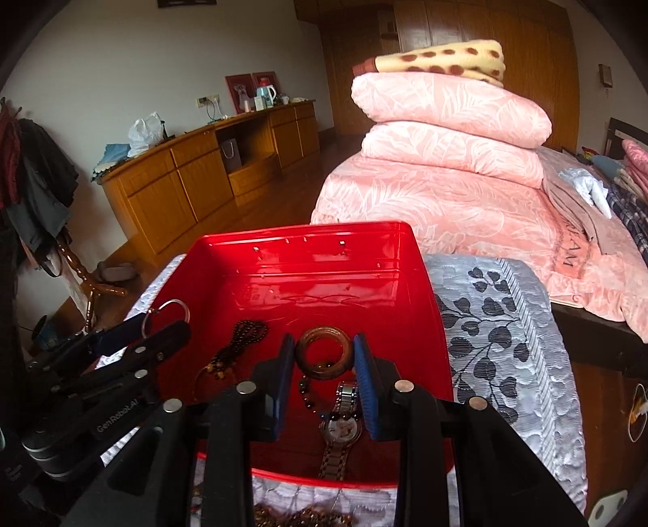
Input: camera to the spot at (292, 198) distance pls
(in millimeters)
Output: 1799 millimeters
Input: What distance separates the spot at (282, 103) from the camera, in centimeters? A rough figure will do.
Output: 200 centimeters
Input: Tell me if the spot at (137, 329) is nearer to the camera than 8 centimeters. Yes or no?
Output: No
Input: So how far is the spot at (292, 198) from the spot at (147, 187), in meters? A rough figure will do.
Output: 1.05 meters
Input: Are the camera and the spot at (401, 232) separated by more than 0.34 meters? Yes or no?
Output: No
